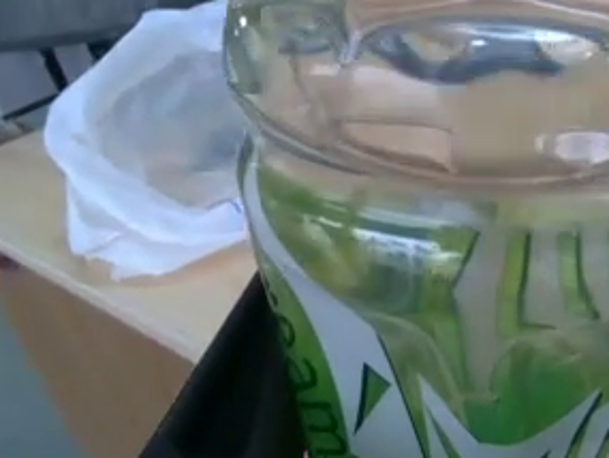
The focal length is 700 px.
The range from the camera to point (178, 328) is 19.8 inches.
The range from the camera to point (103, 283) is 23.8 inches.
The range from the camera to point (71, 227) is 24.8 inches.
